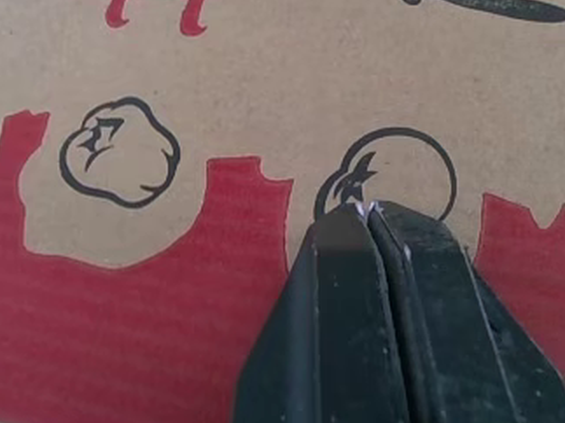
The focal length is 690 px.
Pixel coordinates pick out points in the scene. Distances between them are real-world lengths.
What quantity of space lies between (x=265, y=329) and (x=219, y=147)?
0.162 feet

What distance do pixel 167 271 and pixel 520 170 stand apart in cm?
5.7

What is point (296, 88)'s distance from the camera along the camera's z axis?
11.8cm

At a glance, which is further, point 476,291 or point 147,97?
point 147,97

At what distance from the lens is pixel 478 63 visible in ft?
0.37

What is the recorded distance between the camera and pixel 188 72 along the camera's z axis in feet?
0.41

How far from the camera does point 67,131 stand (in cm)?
12.7

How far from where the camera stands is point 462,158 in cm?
10.5

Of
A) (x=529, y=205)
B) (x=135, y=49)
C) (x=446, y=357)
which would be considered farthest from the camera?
(x=135, y=49)

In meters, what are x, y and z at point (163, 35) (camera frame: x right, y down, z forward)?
(-0.023, -0.034, 0.131)

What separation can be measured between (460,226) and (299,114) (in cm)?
3.4

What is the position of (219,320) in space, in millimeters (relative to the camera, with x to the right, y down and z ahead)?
(-9, 16, 104)

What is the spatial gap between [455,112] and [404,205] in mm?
18

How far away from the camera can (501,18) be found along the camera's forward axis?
11.4 cm

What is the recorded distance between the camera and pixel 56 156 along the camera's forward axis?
0.12m

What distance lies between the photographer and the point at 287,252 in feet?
0.35

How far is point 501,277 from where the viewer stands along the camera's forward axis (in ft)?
0.31

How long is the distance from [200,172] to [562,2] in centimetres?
6.8

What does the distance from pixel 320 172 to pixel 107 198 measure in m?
0.04

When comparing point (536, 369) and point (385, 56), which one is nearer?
point (536, 369)

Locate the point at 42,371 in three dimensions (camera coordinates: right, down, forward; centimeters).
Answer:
(-3.6, 2.4, 10.6)

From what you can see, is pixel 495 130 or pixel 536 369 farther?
pixel 495 130

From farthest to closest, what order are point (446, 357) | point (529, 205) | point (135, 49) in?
point (135, 49) → point (529, 205) → point (446, 357)
